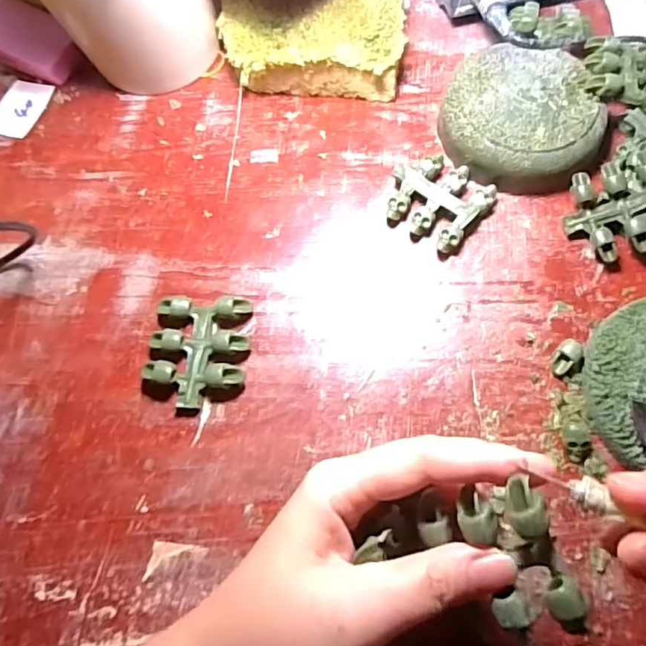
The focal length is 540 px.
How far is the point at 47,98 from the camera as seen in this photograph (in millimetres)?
407

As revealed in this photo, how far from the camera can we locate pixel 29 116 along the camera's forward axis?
0.403 metres

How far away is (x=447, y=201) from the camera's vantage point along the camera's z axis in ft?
1.081

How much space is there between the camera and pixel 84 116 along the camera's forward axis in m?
0.398

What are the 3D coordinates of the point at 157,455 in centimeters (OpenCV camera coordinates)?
(-8.8, 6.9, 31.9)

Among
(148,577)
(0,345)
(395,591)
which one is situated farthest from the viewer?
(0,345)

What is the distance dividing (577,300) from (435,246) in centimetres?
9.2

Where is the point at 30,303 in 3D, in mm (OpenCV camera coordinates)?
(-180, -16, 357)

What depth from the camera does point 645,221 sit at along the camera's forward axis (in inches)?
11.87

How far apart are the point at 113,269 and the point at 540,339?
0.880ft

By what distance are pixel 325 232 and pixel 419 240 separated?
6.1cm

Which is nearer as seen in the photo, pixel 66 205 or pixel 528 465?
pixel 528 465

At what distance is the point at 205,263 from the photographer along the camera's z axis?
1.155 ft

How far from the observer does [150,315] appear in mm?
347

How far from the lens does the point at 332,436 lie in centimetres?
31.0

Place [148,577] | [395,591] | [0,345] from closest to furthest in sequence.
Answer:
[395,591]
[148,577]
[0,345]

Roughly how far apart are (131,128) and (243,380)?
0.207m

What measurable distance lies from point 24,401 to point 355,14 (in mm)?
320

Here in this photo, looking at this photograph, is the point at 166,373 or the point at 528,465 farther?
the point at 166,373

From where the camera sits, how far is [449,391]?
30.9cm

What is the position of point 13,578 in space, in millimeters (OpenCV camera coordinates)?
(-154, 126, 310)

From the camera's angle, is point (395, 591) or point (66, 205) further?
point (66, 205)

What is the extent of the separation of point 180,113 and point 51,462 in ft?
0.791
